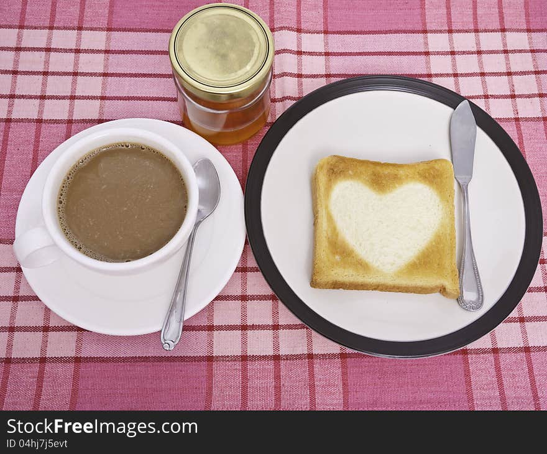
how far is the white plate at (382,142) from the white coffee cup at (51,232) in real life around 266 millimeters
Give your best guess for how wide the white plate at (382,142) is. around 232 millimeters
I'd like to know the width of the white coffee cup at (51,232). around 97 millimeters
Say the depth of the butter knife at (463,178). around 599 millimeters
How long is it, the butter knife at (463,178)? around 163 millimeters
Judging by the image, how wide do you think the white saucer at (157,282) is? around 163 millimeters
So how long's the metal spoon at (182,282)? around 143 millimeters
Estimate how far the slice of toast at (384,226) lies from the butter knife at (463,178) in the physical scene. around 78 millimeters
